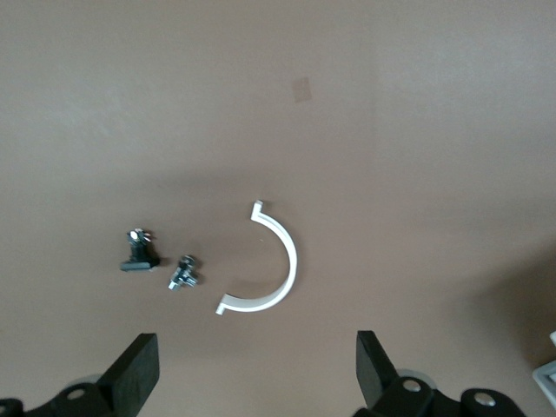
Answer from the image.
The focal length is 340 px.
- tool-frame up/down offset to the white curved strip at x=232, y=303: down by 0.117 metres
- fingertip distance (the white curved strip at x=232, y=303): 0.392 metres
